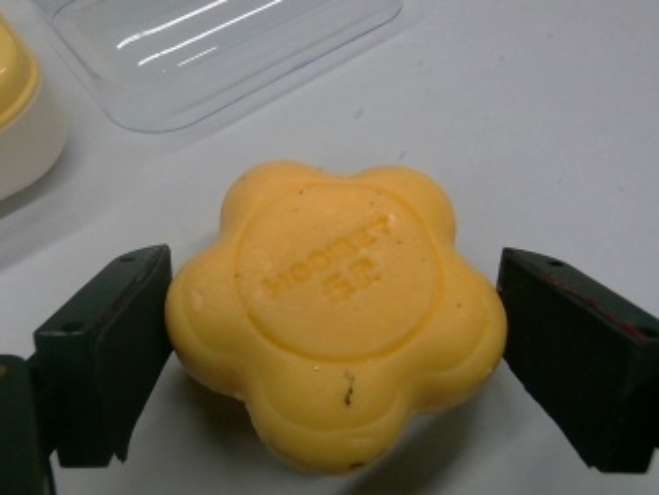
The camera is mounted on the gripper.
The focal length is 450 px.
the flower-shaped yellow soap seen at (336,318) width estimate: 0.051m
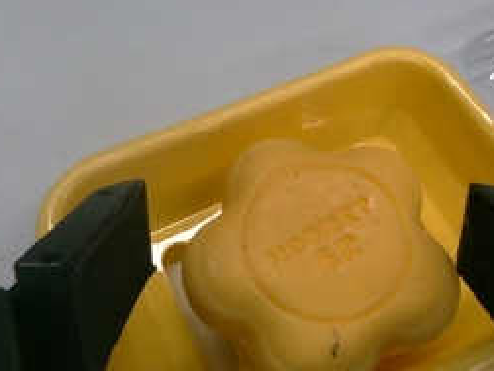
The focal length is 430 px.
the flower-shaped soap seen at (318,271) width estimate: 0.059m
